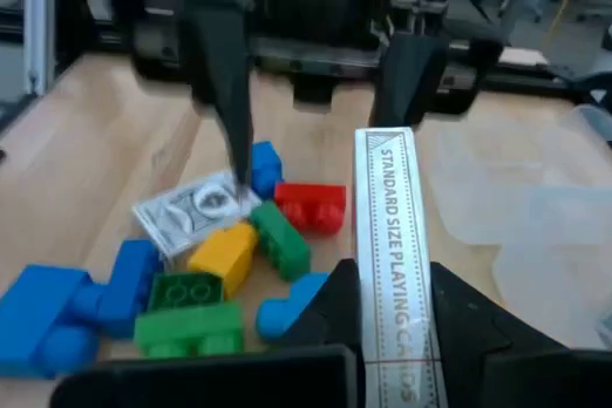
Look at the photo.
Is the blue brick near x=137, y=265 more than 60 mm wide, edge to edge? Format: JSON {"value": false}
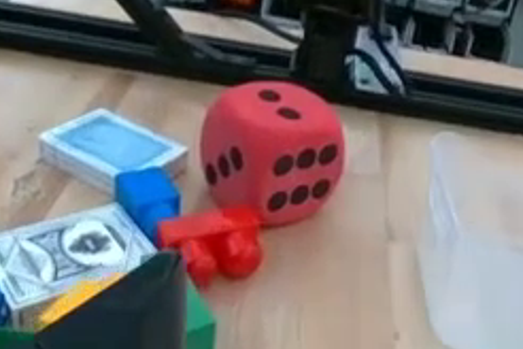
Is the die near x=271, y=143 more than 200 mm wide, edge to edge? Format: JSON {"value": false}
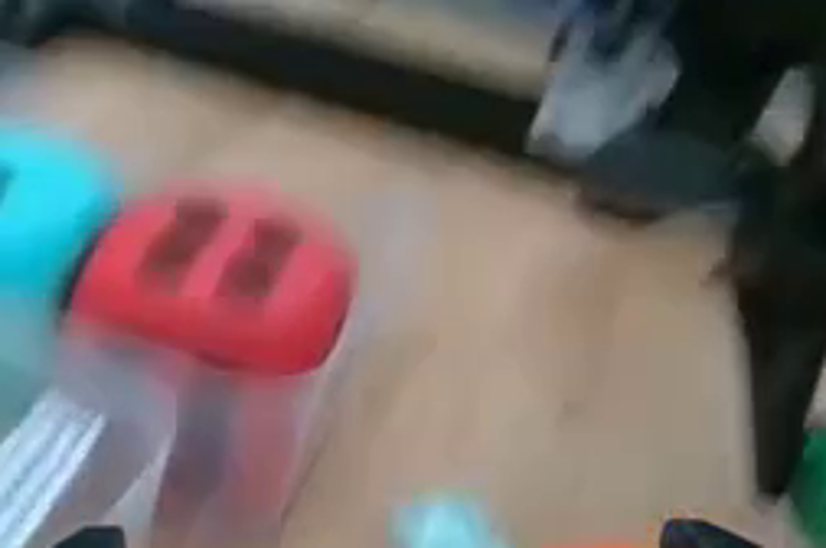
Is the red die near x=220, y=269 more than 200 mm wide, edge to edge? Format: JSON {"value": false}
